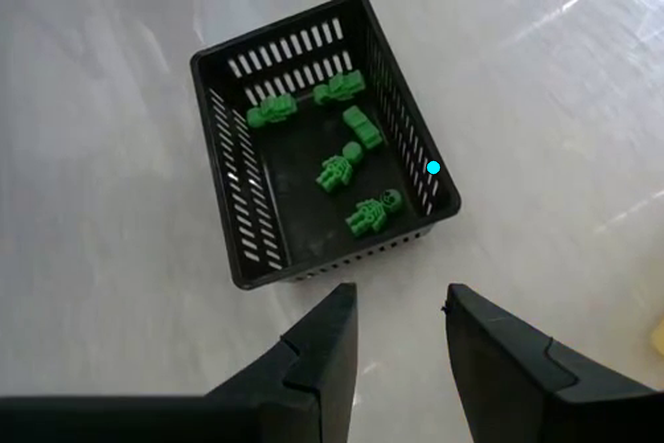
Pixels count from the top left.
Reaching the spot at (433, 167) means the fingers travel 20 mm to the right, 12 mm up and 115 mm forward.
